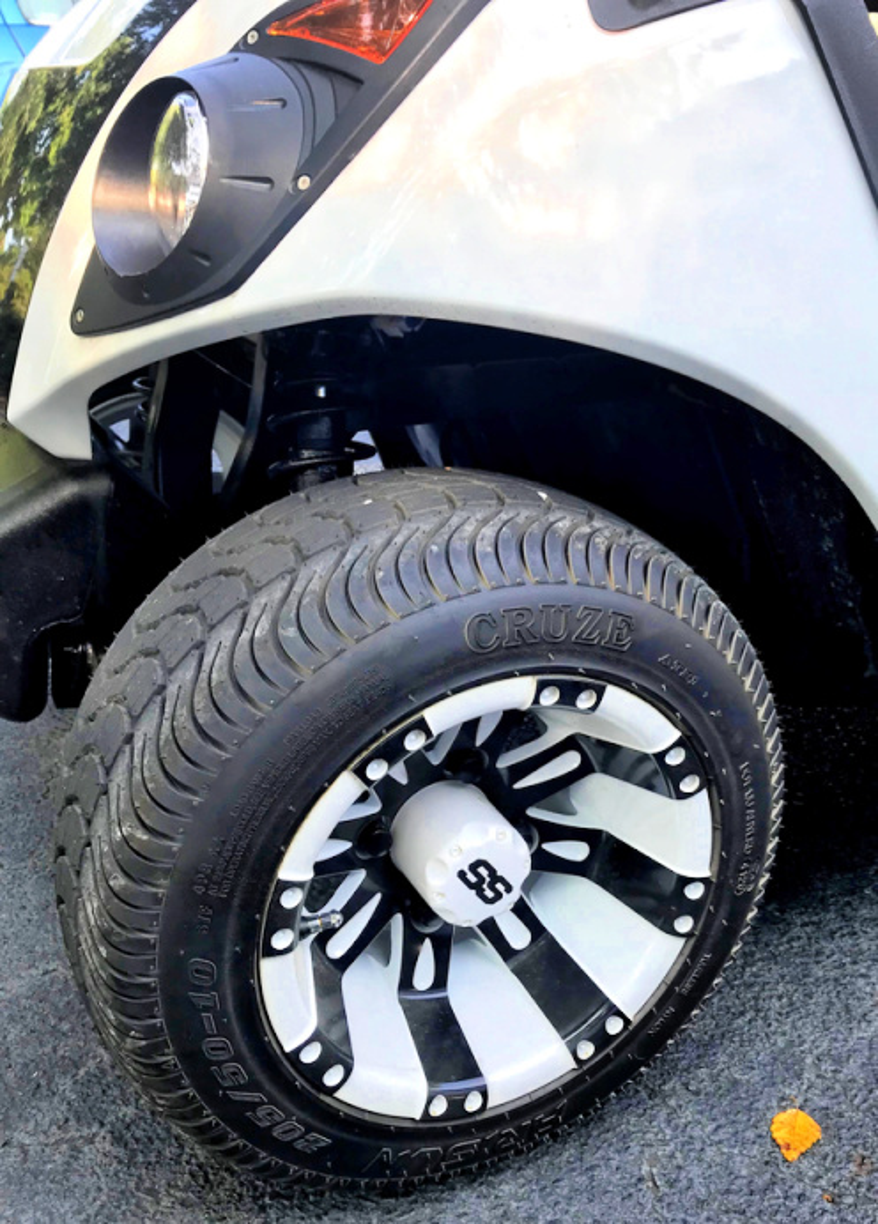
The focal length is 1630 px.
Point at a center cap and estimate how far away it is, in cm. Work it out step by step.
Location: (461, 853)
Endpoints: (415, 795), (505, 911)
Span in pixels = √((505 - 415)² + (911 - 795)²) = 147 px
Real span ≈ 8.1 cm
Distance from the camera = focal length · real span / span in pixels = 1630 · 8.1 / 147 = 89.8 cm
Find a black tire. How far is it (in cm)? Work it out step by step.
Location: (301, 715)
Endpoints: (100, 1028), (631, 529)
Span in pixels = √((631 - 100)² + (1028 - 529)²) = 729 px
Real span ≈ 36.3 cm
Distance from the camera = focal length · real span / span in pixels = 1630 · 36.3 / 729 = 81.2 cm
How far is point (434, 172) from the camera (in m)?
0.750
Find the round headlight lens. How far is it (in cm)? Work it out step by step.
Location: (177, 168)
Endpoints: (167, 253), (188, 92)
Span in pixels = √((188 - 167)² + (253 - 92)²) = 162 px
Real span ≈ 7.9 cm
Distance from the camera = focal length · real span / span in pixels = 1630 · 7.9 / 162 = 79.5 cm
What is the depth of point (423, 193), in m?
0.751
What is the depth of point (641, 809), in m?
0.916
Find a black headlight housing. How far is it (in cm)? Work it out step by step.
Location: (234, 175)
Endpoints: (92, 321), (298, 69)
Span in pixels = √((298 - 92)² + (321 - 69)²) = 325 px
Real span ≈ 15.2 cm
Distance from the camera = focal length · real span / span in pixels = 1630 · 15.2 / 325 = 76.2 cm
